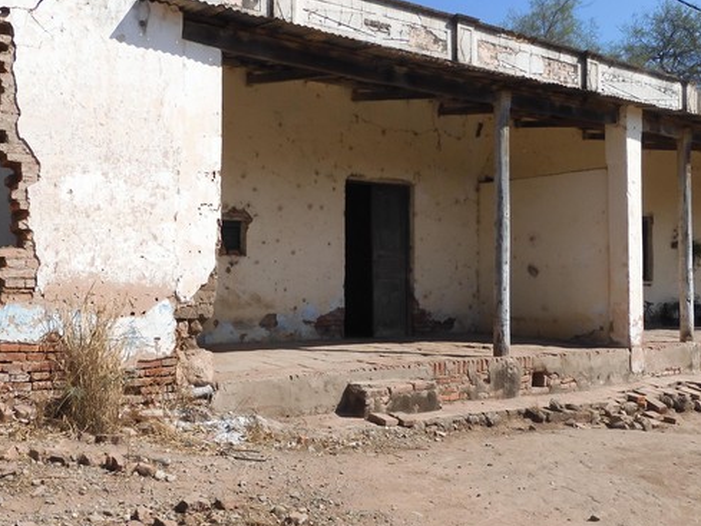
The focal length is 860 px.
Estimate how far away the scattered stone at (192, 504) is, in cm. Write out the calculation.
Opposite edges: (173, 508), (212, 502)
Real size ≈ 21.2 cm
Apparent size = √((212 - 173)² + (508 - 502)²) = 39 px
Distance = focal length × real size / apparent size = 860 × 21.2 / 39 = 467.5 cm
